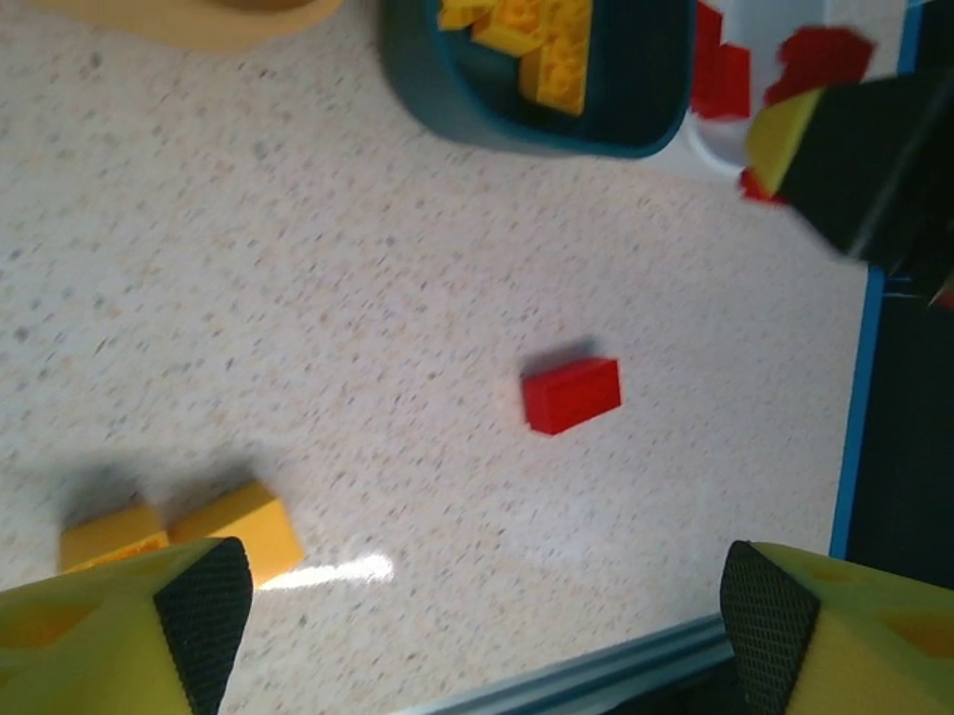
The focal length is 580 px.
The long red lego at (574, 393) is approximately 3.5 centimetres in width.
The orange-yellow brick at (249, 514) has a depth from the camera of 23.2 centimetres.
The range from the camera to the long red lego at (574, 393) is 34.6 centimetres.
